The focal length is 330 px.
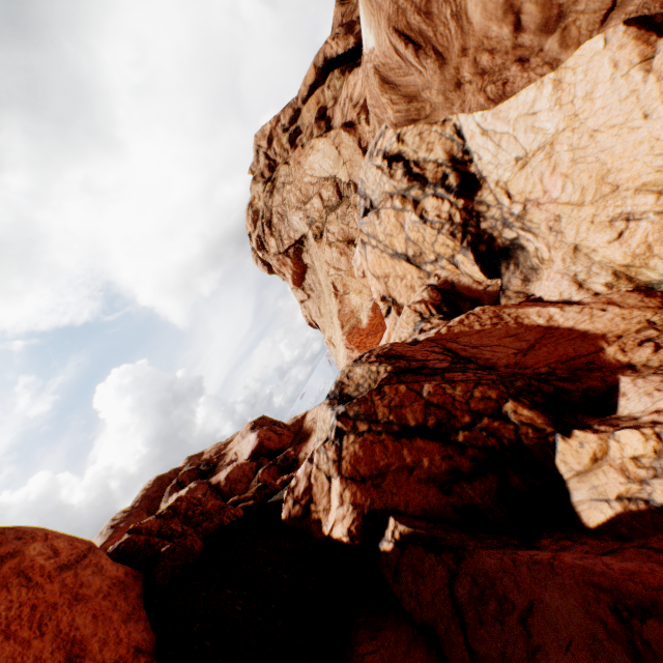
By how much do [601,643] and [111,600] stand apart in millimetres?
8334

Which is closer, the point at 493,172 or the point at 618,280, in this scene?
the point at 618,280

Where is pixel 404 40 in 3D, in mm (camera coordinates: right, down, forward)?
(2644, -10519, 12000)

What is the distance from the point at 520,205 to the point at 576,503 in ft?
31.1

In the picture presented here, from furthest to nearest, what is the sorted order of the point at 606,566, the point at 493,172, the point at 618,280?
the point at 493,172 > the point at 618,280 > the point at 606,566

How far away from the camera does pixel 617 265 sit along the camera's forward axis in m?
8.96

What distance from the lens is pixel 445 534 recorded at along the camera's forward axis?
240 inches

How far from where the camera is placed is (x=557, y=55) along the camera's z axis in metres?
9.82

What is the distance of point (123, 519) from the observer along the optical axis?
45906 mm

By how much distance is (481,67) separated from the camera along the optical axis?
11.1 meters

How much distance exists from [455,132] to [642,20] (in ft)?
19.1

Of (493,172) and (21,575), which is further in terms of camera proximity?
(493,172)

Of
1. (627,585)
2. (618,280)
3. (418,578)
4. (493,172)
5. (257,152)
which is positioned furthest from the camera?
(257,152)

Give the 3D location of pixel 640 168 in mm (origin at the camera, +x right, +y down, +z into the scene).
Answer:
(7783, -4107, 8344)

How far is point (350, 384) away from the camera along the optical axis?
9.80 m

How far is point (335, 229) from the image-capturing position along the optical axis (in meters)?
27.6

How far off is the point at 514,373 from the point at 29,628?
10945 millimetres

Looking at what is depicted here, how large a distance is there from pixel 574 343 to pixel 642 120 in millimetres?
5670

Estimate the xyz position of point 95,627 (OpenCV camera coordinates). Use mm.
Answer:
(-4329, 5433, 6090)

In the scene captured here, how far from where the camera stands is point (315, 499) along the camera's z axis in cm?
812

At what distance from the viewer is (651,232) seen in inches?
321

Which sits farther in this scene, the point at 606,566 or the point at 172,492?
the point at 172,492

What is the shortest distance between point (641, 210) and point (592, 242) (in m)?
1.26
